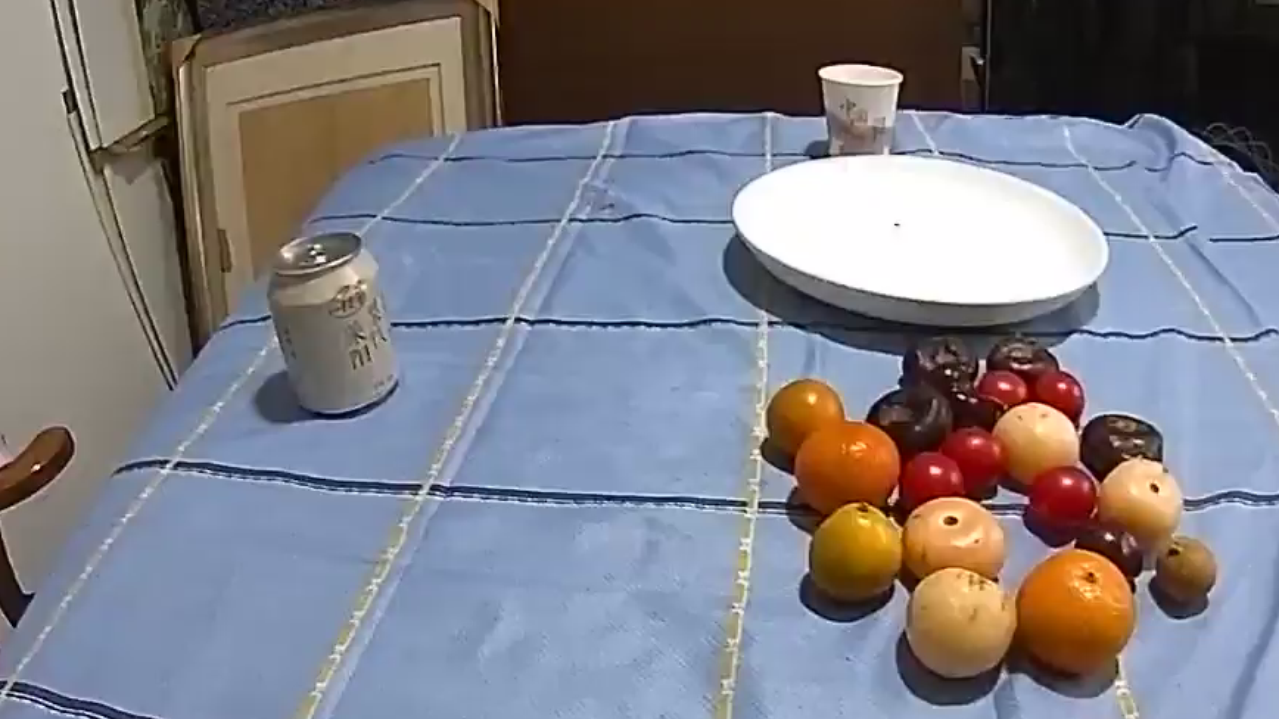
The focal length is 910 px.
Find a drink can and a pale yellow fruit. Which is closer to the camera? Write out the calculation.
Drink can: at (330, 320), depth ≈ 45.2 cm
Pale yellow fruit: at (961, 619), depth ≈ 30.4 cm
Comparison: 30.4 < 45.2
Closer: pale yellow fruit
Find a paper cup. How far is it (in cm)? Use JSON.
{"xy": [864, 93], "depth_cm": 70.3}
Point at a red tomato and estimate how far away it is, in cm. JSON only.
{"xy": [929, 473], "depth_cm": 38.2}
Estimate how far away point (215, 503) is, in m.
0.425
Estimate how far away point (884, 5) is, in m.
1.385
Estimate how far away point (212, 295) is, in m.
1.614
